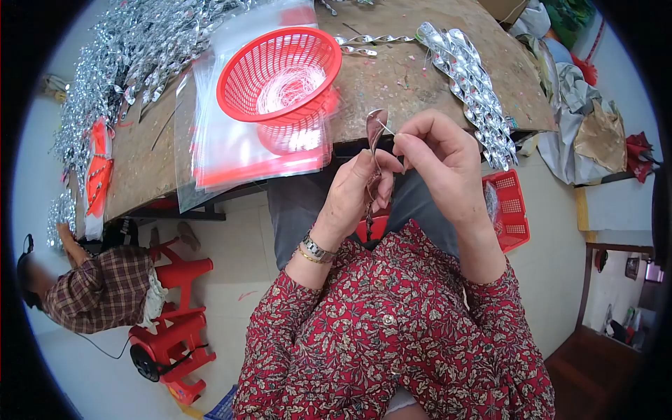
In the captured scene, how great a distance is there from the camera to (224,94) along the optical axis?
0.815 feet

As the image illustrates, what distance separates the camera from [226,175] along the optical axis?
305 mm

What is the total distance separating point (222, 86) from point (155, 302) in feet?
3.123

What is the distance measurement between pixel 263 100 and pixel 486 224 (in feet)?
1.201

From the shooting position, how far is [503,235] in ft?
3.137

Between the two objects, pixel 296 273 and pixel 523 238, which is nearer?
pixel 296 273

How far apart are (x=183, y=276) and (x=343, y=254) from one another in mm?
984

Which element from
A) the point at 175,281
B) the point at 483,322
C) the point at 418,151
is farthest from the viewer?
the point at 175,281

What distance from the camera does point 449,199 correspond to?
16.9 centimetres

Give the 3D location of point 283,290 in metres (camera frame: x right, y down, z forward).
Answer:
(-0.082, 0.106, 0.287)

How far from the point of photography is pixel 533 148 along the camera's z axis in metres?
0.885

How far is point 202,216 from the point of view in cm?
101.6

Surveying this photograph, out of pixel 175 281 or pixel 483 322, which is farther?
pixel 175 281

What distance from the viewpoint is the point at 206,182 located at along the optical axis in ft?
1.010

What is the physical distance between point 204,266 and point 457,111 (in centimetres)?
129.9

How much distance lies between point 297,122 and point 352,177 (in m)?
0.154

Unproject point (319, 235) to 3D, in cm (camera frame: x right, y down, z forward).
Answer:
(-2.7, 2.4, 26.8)

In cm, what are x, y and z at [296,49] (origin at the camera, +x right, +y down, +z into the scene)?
(-7.7, -28.7, 28.2)

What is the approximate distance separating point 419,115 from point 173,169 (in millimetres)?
442

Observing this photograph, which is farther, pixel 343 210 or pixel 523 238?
pixel 523 238

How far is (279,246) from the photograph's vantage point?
1.369ft

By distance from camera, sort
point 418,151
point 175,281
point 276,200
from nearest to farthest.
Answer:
1. point 418,151
2. point 276,200
3. point 175,281

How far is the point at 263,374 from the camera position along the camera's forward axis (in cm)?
19.5
